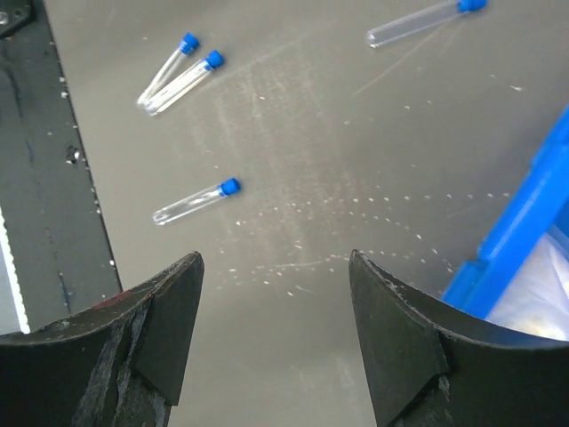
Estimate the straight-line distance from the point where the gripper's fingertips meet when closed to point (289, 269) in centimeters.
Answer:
14.4

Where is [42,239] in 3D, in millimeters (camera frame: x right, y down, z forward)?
(-249, 24, 354)

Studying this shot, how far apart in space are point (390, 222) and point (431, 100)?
0.100 metres

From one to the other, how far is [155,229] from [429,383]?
29.7 centimetres

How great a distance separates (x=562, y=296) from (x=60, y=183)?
0.444m

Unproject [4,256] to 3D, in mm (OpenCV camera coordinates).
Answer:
(-298, 43, 366)

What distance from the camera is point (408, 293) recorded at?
0.331ft

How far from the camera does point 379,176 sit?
0.903 ft

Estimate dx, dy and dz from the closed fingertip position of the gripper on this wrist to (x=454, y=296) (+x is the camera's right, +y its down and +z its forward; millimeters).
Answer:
(118, 34, 83)

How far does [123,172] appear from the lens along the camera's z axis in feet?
1.107

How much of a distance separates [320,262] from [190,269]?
168mm

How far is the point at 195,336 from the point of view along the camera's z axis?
30.9cm

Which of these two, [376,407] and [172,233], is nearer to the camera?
[376,407]

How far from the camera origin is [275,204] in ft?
0.972

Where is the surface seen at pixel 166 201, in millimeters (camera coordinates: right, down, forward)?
(-109, -14, 323)

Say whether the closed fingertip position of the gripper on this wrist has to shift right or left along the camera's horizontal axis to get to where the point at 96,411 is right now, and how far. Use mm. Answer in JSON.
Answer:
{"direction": "left", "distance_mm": 32}

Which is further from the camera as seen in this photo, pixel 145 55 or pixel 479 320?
pixel 145 55

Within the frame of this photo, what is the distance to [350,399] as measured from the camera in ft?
0.894

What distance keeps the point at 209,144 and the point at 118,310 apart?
0.246 m

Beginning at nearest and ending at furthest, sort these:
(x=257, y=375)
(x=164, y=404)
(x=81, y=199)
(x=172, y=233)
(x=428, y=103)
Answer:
(x=164, y=404)
(x=428, y=103)
(x=257, y=375)
(x=172, y=233)
(x=81, y=199)

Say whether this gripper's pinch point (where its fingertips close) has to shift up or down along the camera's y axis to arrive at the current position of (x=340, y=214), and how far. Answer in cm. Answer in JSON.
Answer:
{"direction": "up", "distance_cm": 2.1}

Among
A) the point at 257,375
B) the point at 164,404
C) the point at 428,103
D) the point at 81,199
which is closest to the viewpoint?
the point at 164,404

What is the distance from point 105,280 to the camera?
13.17 inches

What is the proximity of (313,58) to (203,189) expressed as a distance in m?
0.148

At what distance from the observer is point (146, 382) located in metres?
0.088

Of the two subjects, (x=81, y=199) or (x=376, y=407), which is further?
(x=81, y=199)

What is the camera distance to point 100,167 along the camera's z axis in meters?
0.345
